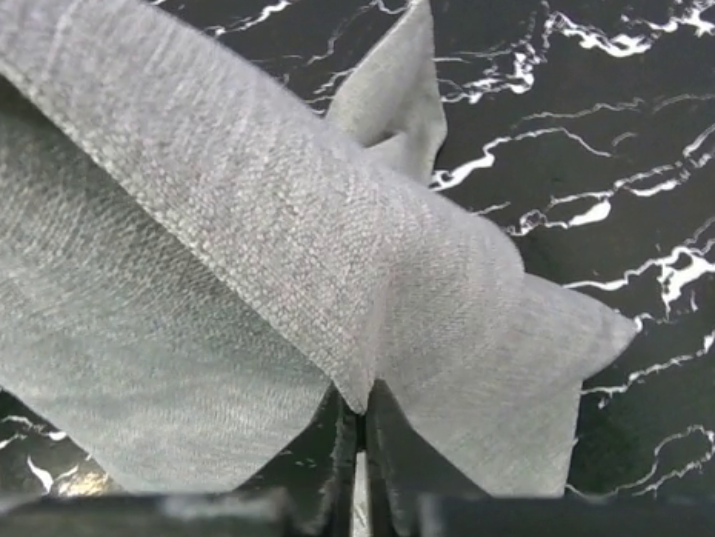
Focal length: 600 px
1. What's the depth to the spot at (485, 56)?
Close to 39.9 cm.
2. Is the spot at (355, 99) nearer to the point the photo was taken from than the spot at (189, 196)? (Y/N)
N
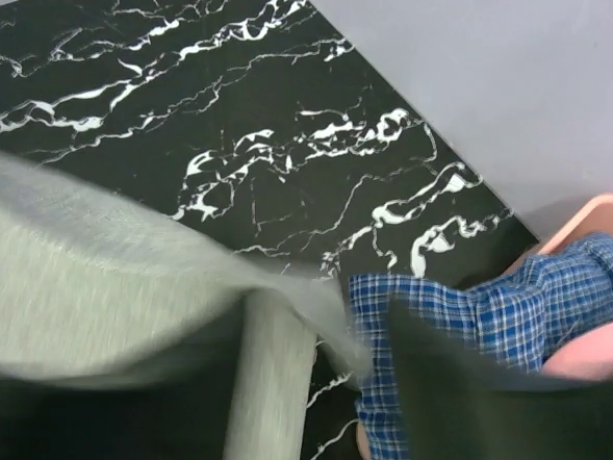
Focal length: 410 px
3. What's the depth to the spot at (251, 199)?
Close to 31.2 cm.
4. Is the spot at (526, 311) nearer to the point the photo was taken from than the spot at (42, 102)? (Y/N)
Y
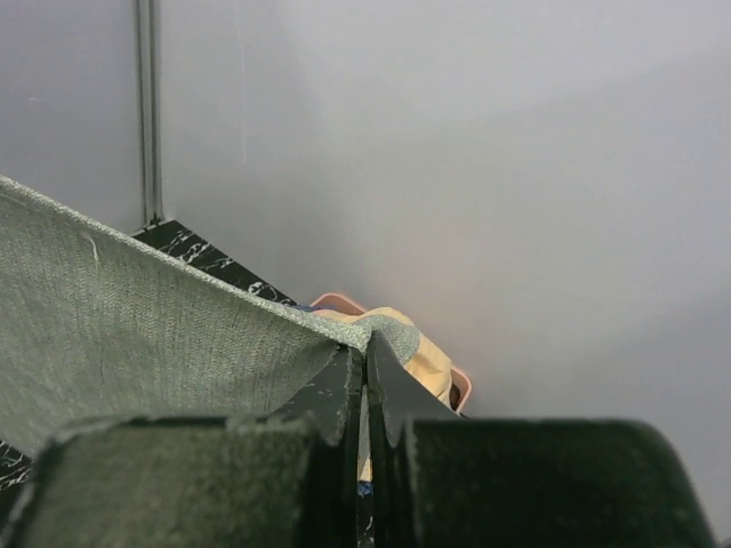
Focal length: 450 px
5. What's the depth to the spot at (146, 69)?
Close to 79.9 cm.
